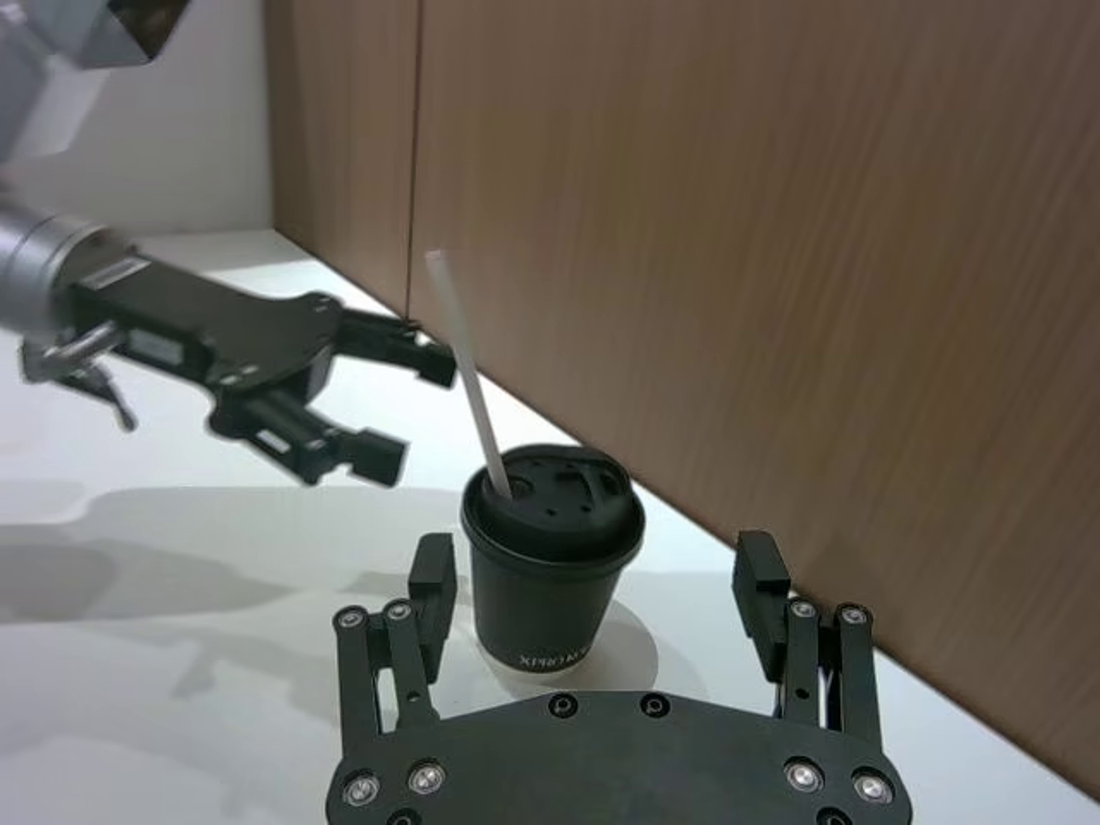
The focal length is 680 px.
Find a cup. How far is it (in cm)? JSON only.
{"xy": [552, 549], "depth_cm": 30.6}
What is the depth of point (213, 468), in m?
0.46
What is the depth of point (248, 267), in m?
0.78
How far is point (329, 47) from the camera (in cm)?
74.8
